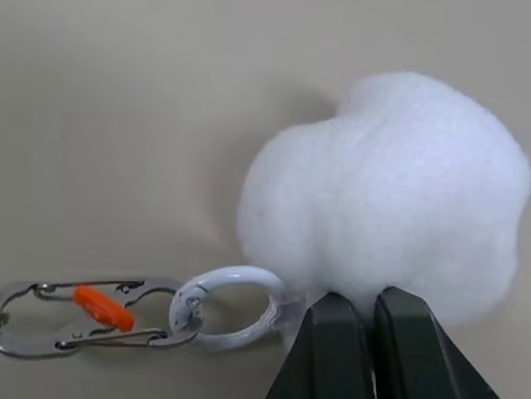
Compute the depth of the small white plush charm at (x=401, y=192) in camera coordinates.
3.5 inches
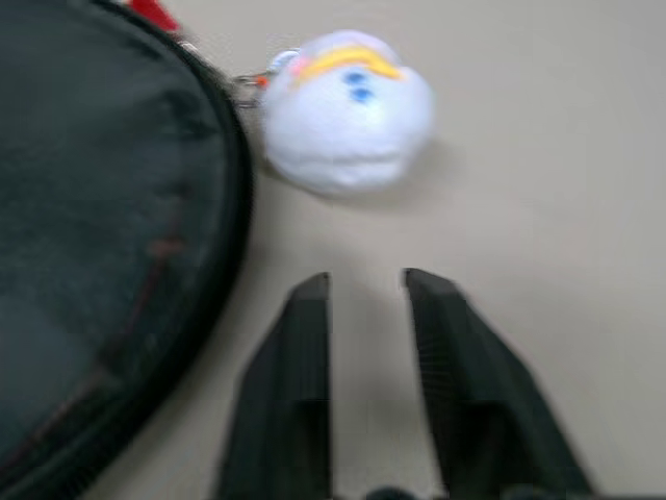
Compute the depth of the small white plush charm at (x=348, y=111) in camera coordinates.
5.5 inches
